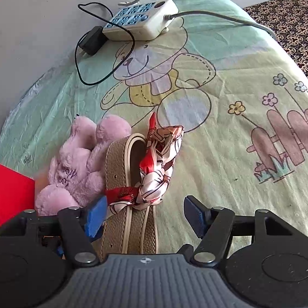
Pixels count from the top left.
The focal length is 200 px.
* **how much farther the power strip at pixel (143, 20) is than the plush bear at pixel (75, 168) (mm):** 78
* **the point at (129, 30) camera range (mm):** 306
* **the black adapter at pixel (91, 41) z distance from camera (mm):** 379
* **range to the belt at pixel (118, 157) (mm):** 184
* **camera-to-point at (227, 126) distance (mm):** 185
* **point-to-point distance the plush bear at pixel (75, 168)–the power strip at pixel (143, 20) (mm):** 260
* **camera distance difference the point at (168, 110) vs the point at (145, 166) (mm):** 66
